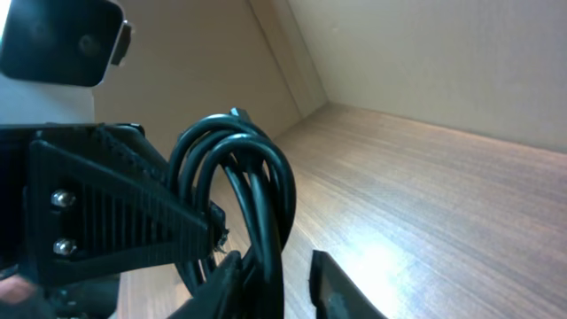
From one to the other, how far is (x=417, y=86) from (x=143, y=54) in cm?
67.1

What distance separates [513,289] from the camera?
1.071ft

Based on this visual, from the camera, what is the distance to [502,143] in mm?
502

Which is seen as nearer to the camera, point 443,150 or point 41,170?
point 41,170

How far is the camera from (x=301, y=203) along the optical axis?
0.625 m

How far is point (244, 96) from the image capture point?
2.857 feet

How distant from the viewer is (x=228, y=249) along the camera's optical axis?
61.2 centimetres

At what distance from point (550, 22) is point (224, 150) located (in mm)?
478

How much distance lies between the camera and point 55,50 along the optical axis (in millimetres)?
116

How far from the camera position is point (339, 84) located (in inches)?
34.12

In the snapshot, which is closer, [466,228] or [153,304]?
[466,228]

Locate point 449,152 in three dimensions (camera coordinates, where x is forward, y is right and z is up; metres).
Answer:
(0.544, 0.322, 0.012)

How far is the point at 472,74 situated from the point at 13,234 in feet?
1.979

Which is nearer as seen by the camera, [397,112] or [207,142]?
[207,142]

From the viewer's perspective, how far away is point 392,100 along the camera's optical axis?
2.320ft

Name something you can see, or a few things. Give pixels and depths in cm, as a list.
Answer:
- plain beige wall [443, 53]: 51.2 cm

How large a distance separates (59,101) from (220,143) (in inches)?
3.52

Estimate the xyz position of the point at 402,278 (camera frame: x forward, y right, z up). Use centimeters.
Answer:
(39.4, 16.9, -16.5)
